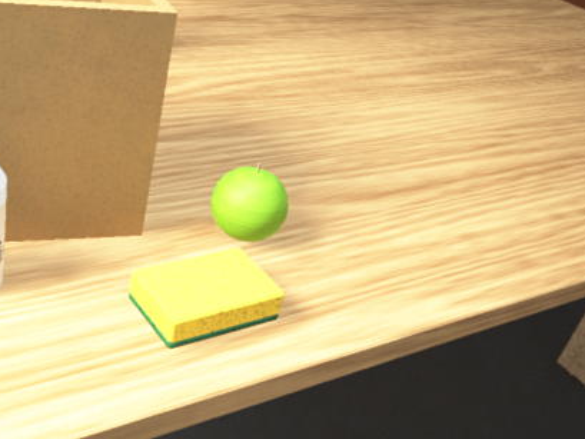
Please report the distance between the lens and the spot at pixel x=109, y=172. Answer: The depth is 0.681 meters.
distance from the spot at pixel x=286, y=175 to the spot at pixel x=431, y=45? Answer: About 0.695 meters apart.
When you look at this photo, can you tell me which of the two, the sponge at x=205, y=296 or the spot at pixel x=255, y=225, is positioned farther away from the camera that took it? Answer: That would be the spot at pixel x=255, y=225.
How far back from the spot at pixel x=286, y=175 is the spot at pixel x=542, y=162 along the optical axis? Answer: Looks like 0.210 meters.
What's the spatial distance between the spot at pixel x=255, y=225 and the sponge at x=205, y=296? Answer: Best guess: 0.125 meters.
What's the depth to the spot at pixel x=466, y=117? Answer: Approximately 1.211 meters.
